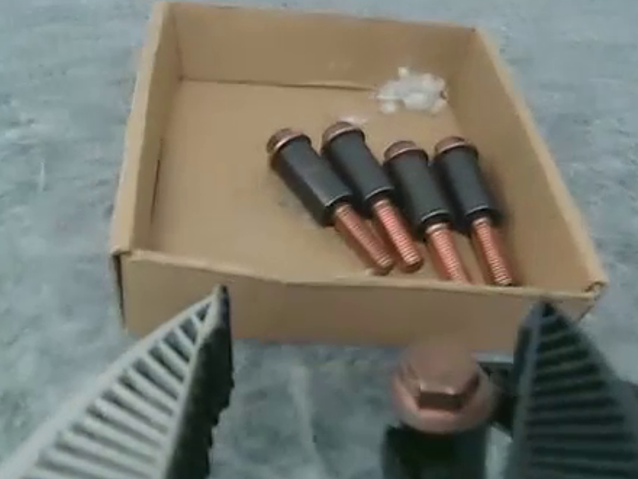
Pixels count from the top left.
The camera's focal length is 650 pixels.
<question>How much larger is the depth of the box at (277, 299) than that of the surface at (409, 475)?</question>
<answer>About 0.072 m</answer>
<question>Compute the depth of the surface at (380, 112) in camera coordinates.</question>
<answer>About 0.314 m</answer>
<question>From the camera, how far is the surface at (367, 468)?</question>
<answer>About 0.196 m</answer>
<question>Depth of the surface at (48, 378) from the viewer?</question>
<answer>About 0.203 m</answer>
<question>How much farther away does the surface at (479, 251) sit than the surface at (80, 420)?</question>
<answer>About 0.162 m</answer>
